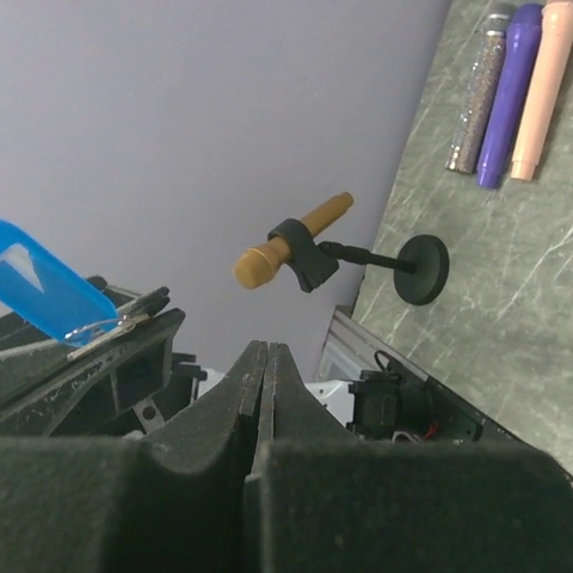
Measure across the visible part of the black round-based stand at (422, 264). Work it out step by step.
Real size ≈ 10.8 cm
Edge pixels: (413, 305), (430, 235)
Size in pixels = √((430 - 413)² + (305 - 235)²) = 72 px
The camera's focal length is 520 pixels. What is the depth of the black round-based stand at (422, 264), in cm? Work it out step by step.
Depth = focal length × real size / size in pixels = 520 × 10.8 / 72 = 78.0 cm
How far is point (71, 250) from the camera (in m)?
0.767
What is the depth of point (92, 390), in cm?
19.7
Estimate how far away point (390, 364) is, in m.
0.828
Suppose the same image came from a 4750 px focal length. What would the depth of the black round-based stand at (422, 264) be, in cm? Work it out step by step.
Depth = focal length × real size / size in pixels = 4750 × 10.8 / 72 = 712.5 cm
